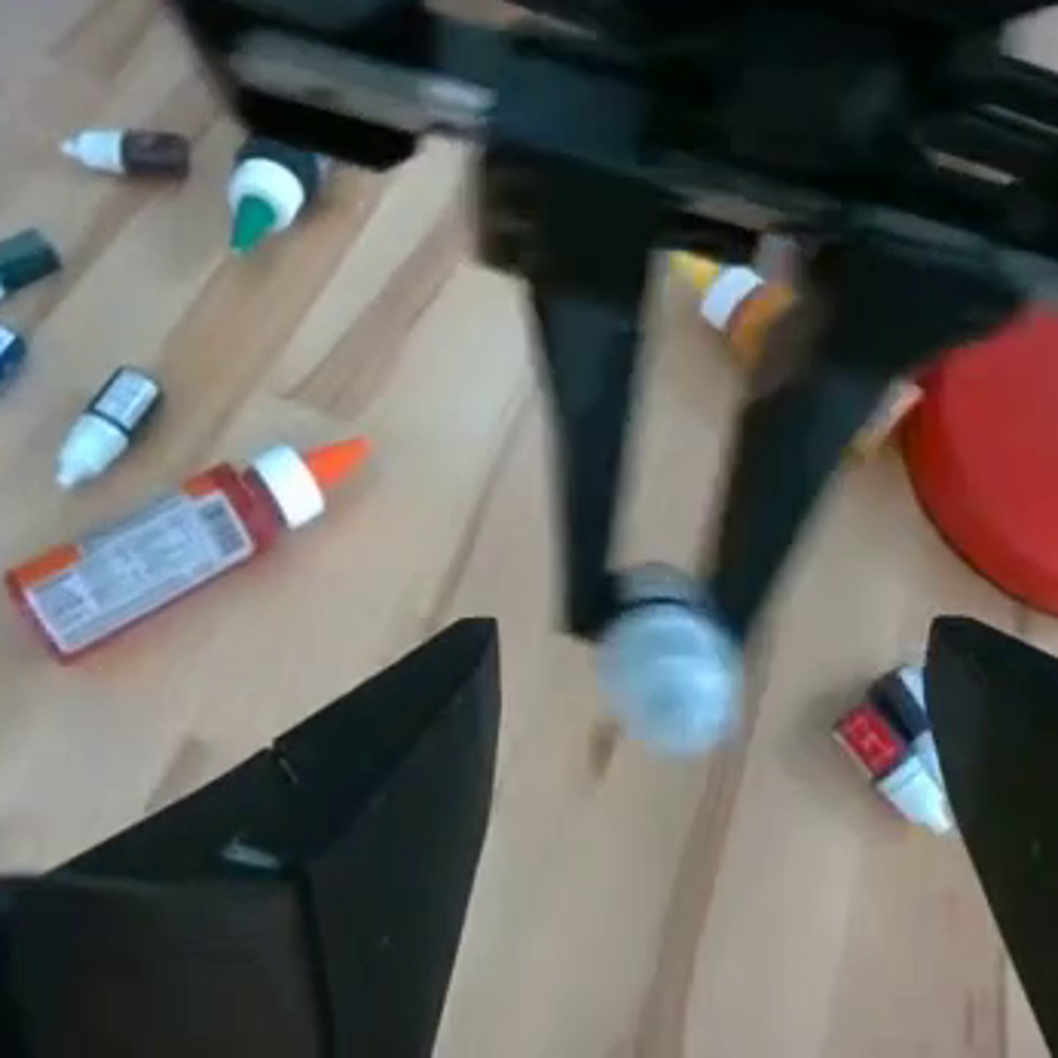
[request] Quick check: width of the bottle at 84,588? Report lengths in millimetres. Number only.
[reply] 29
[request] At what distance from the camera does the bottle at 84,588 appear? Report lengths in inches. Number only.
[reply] 11.9
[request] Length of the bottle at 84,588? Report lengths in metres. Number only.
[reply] 0.118
